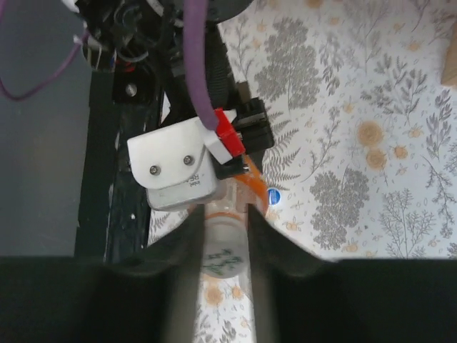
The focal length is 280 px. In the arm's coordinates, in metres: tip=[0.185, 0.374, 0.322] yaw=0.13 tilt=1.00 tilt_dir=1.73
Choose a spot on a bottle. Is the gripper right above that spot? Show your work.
Bottle: at (226, 254)
Where the gripper would land: (227, 210)
Gap right in the image ~ 0.000 m
Gap up in the image ~ -0.023 m
Image right, in the arm's axes = (cos(yaw), sin(yaw)) = (cos(0.13), sin(0.13)) = (0.992, 0.130)
Image up, in the arm's axes = (-sin(yaw), cos(yaw)) = (-0.130, 0.992)
Move = gap right * image right + gap up * image up = 0.000 * (0.992, 0.130) + (-0.023) * (-0.130, 0.992) = (0.003, -0.023) m
New position = tip + move = (0.185, 0.374) + (0.003, -0.023) = (0.188, 0.351) m
Length of the move = sqrt(0.003**2 + (-0.023)**2) = 0.023 m
Lined up (within 0.02 m)? 0.023 >= 0.02, so no
